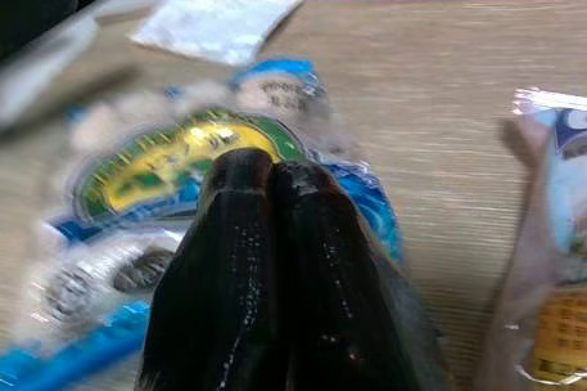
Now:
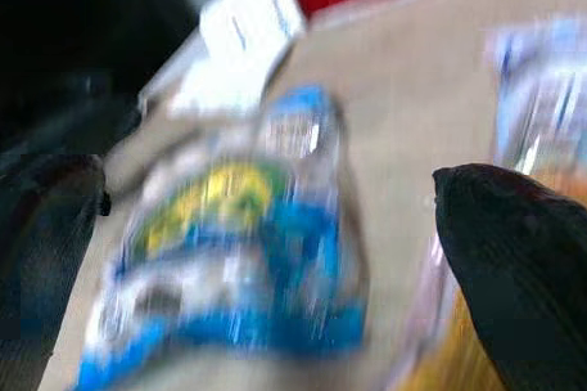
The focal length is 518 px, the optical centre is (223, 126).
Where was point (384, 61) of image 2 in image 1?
[410, 58]
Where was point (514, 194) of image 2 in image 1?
on the gripper
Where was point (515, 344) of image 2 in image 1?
on the gripper
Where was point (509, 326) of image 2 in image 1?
on the gripper
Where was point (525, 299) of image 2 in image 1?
on the gripper
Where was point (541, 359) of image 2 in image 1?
on the gripper
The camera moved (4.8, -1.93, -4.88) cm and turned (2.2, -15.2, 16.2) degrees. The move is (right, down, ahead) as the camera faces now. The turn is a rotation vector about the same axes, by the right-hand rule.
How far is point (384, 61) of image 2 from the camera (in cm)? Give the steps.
Match in image 1: (410, 58)
Lens distortion: small
Corrected for the turn = (410, 58) rotated by (-2.2, 15.2, -16.2) degrees = (553, -7)
Parallax in x = 553 - 384 = 169 px
Pixels from centre = 553 - 223 = 330 px
Depth = (focal length * move right - pixels from centre * move ahead) / parallax = (518 * 4.8 - 330 * (-4.88)) / 169 = (2486.4 - (-1610.4)) / 169 = 4096.8 / 169 = 24.2 cm
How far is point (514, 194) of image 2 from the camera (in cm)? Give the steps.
Match in image 1: it moves with the camera, so can't triangulate
Depth ~ 7.8 cm
